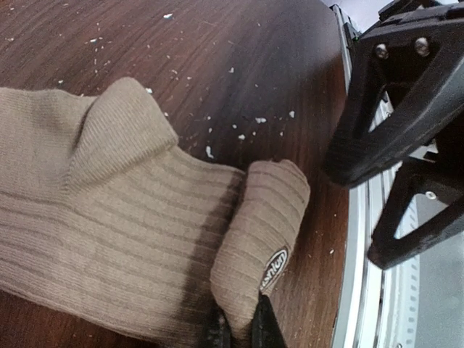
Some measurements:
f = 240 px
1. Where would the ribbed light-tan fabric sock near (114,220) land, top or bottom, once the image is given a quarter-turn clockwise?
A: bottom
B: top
B
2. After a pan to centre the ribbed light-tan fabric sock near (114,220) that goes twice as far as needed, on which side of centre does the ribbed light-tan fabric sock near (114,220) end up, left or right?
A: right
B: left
A
